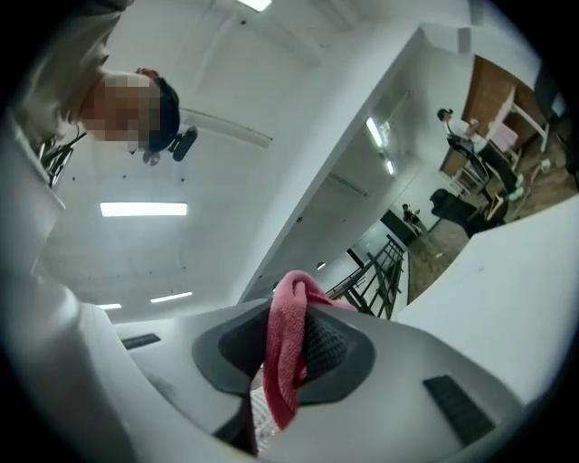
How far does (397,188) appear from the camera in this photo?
15.662ft

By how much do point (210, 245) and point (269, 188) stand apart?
97.24 inches

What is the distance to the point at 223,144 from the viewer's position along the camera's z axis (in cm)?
189.1

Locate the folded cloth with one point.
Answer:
(288,357)

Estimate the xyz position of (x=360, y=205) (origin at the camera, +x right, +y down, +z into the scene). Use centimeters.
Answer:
(340.4, -108.1, 592.2)

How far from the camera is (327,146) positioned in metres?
1.393

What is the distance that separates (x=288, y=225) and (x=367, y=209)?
5.446 m

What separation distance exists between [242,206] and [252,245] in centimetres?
87.6

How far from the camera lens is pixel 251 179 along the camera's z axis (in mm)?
2569

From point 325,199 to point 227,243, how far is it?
3293mm

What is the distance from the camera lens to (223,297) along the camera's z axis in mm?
4464

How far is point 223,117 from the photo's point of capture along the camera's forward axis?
151.2cm

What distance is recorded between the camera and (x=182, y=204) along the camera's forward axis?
1.520 m

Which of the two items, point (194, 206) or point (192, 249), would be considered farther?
point (192, 249)

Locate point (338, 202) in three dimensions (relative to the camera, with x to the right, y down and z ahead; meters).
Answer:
(1.893, -0.995, 4.867)

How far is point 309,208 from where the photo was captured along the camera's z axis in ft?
13.902

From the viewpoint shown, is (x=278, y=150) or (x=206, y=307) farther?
(x=206, y=307)

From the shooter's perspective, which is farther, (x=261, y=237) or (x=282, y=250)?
(x=282, y=250)
